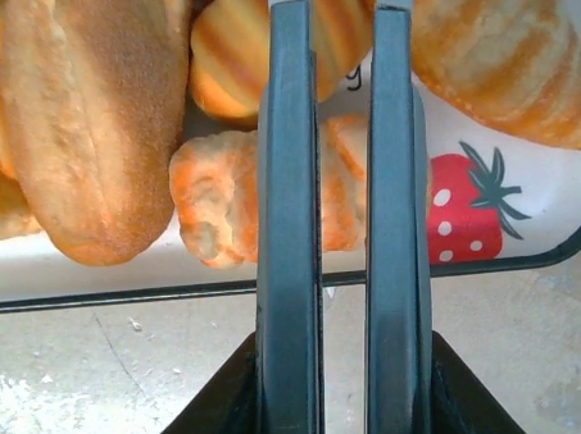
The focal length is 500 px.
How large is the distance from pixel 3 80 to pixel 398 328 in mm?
189

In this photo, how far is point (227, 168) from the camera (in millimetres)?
207

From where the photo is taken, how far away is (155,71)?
0.656 ft

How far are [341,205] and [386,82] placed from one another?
0.411 ft

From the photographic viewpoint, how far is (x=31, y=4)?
7.58 inches

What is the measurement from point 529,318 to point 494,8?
0.163 metres

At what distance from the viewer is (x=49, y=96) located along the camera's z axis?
0.644 ft

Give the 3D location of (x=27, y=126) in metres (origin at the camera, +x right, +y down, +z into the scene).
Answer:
(-0.100, -0.035, 0.198)

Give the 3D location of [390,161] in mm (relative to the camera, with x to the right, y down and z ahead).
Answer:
(16, -9, 80)

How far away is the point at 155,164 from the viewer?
207 mm

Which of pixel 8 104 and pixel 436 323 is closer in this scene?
pixel 8 104

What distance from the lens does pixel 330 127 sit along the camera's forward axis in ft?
0.701

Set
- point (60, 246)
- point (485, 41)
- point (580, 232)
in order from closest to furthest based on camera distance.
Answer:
point (485, 41) < point (60, 246) < point (580, 232)

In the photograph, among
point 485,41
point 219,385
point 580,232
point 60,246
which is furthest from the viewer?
point 580,232

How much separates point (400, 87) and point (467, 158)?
0.185m

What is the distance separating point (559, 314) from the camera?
0.864 feet

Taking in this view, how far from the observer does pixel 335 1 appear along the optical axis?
0.203 m

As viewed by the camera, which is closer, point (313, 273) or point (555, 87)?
point (313, 273)

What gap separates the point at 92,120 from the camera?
0.195 m

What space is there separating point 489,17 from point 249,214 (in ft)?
0.412

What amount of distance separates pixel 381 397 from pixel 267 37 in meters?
0.157

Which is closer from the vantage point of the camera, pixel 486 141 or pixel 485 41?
pixel 485 41

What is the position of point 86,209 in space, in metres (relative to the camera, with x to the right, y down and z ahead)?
(-0.081, -0.003, 0.208)
